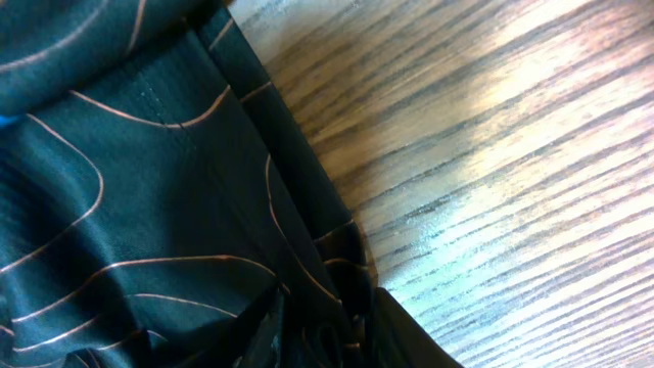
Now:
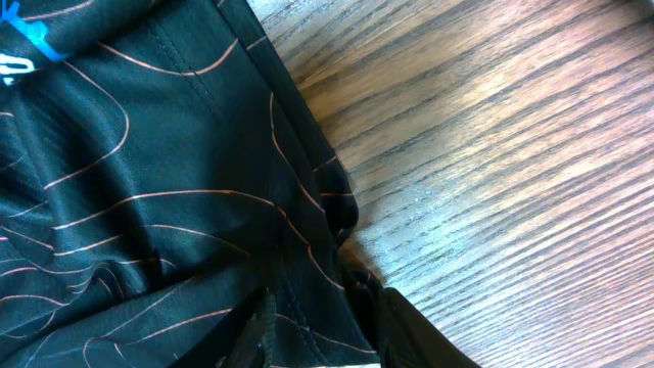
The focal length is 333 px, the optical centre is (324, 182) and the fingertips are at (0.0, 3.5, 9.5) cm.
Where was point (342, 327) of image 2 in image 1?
out of view
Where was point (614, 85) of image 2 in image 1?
out of view
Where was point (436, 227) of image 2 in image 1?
[468, 290]
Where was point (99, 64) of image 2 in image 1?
[67, 115]
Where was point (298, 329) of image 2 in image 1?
out of view
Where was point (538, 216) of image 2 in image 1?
[585, 278]
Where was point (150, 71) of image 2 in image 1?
[129, 121]
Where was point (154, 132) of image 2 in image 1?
[134, 192]
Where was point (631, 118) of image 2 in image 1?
out of view
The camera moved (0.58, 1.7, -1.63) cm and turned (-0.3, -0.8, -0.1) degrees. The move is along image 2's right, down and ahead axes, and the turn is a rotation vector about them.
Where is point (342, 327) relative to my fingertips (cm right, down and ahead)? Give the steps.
Match in image 1: out of view, so can't triangulate
Estimated depth ≈ 11.6 cm
Right of the camera = (x - centre x) * depth / focal length = (342 - 324) * 11.6 / 333 = 0.6 cm
Down from the camera = (y - centre y) * depth / focal length = (327 - 182) * 11.6 / 333 = 5.1 cm
Offset = (right, down, depth) - fingertips = (0.6, 5.1, 11.6) - (0.0, 3.5, 9.5) = (0.6, 1.6, 2.1) cm
Would closing now pinch that exact spot? no
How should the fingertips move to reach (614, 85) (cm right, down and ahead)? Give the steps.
Match in image 1: out of view, so can't triangulate
Estimated depth ≈ 9.8 cm
Right of the camera = (x - centre x) * depth / focal length = (614 - 324) * 9.8 / 333 = 8.5 cm
Down from the camera = (y - centre y) * depth / focal length = (85 - 182) * 9.8 / 333 = -2.9 cm
Offset = (right, down, depth) - fingertips = (8.5, -2.9, 9.8) - (0.0, 3.5, 9.5) = (8.5, -6.4, 0.3) cm
Would closing now pinch that exact spot? no
